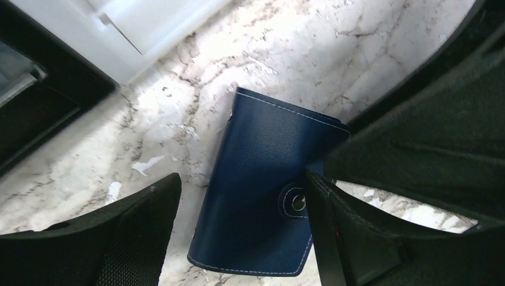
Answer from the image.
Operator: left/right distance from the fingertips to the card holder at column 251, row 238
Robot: right: 0.5 centimetres
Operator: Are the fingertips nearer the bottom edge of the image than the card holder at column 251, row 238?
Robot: no
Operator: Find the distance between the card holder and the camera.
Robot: around 14.9 centimetres
